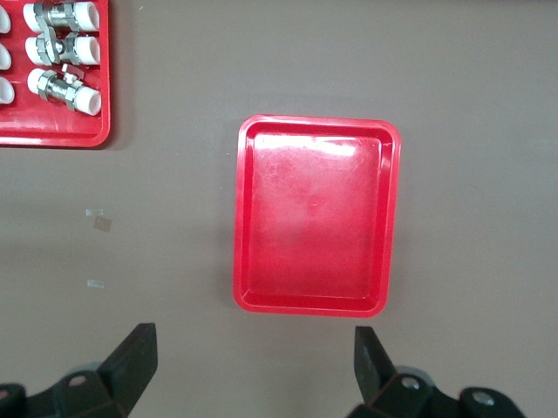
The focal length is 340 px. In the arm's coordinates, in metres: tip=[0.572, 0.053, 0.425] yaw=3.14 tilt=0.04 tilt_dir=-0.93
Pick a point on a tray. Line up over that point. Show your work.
Tray: pixel (316, 178)
Going straight down, the gripper lands at: (279, 225)
Gap right in the image ≈ 0.066 m
Gap up in the image ≈ 0.081 m
Image right, in the arm's axes = (cos(yaw), sin(yaw)) = (cos(3.14), sin(3.14)) = (-1.000, 0.002)
Image up, in the arm's axes = (-sin(yaw), cos(yaw)) = (-0.002, -1.000)
Move = gap right * image right + gap up * image up = 0.066 * (-1.000, 0.002) + 0.081 * (-0.002, -1.000) = (-0.066, -0.081) m
Goal = tip + move = (0.572, 0.053) + (-0.066, -0.081) = (0.506, -0.028) m
Length of the move = sqrt((-0.066)^2 + (-0.081)^2) = 0.104 m
Lined up already (within 0.02 m)? 0.104 >= 0.02, so no
